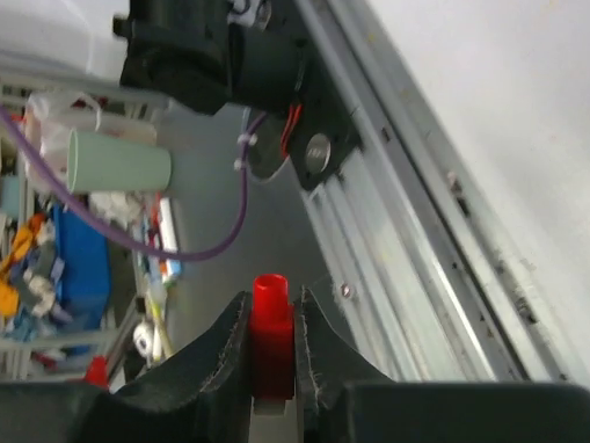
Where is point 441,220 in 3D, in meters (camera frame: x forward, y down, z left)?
(0.267, 0.000, -0.085)

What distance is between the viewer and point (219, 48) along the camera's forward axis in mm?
311

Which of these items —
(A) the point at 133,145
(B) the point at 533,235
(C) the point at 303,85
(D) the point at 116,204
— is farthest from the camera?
(D) the point at 116,204

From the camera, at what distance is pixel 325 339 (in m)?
0.098

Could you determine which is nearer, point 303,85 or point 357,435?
point 357,435

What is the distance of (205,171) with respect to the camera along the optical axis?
56.3cm

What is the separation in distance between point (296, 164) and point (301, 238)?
61 mm

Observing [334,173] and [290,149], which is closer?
[334,173]

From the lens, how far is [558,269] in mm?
204

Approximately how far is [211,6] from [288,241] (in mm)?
189

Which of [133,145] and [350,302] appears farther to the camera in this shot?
[133,145]

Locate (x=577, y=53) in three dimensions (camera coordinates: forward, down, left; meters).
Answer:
(0.203, -0.074, -0.125)

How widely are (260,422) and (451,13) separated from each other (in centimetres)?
36.0

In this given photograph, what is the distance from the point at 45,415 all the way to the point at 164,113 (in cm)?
74.1

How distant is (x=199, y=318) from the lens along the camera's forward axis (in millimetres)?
558

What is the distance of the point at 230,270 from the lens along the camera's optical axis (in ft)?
1.609

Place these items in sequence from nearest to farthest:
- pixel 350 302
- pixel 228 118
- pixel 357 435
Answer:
1. pixel 357 435
2. pixel 350 302
3. pixel 228 118

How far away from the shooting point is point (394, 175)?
29.4 cm

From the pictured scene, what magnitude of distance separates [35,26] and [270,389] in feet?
0.865

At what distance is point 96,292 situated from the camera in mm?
1993

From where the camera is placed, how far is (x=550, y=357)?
204mm

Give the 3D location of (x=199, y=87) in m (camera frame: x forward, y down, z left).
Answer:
(0.325, -0.094, 0.067)

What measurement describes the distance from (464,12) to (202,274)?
408 millimetres
